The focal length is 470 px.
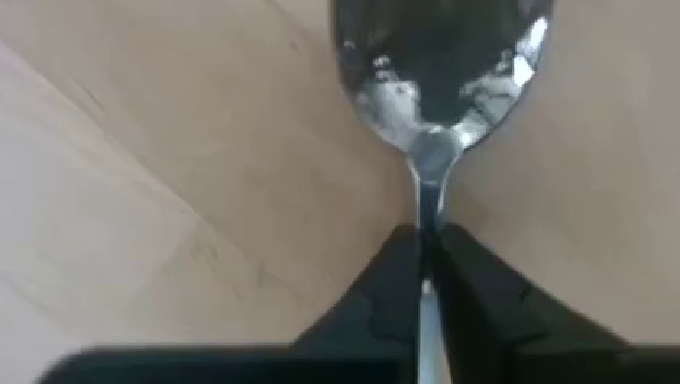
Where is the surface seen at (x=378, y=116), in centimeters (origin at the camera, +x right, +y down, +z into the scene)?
(0.8, -1.5, 9.2)

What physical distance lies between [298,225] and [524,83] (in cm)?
5.5

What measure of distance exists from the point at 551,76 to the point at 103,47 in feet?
0.30

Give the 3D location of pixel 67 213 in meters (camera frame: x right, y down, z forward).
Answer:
(-0.061, 0.005, 0.110)

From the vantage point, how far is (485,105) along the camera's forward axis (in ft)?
0.29

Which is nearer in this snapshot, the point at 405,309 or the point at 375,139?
the point at 405,309

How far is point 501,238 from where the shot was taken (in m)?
0.10

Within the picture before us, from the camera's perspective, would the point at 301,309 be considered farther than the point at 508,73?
Yes

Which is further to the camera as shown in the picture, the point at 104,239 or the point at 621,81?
the point at 104,239

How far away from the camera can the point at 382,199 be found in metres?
0.10

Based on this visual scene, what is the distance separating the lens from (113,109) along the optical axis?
0.10m

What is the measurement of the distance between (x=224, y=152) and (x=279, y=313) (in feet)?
0.13

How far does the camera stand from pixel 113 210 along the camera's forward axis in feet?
0.36

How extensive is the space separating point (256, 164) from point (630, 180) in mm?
79

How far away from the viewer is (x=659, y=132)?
0.09 m

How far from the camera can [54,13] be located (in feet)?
0.32

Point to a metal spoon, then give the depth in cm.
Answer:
(443,13), 8.4 cm

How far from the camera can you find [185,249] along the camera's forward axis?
109mm
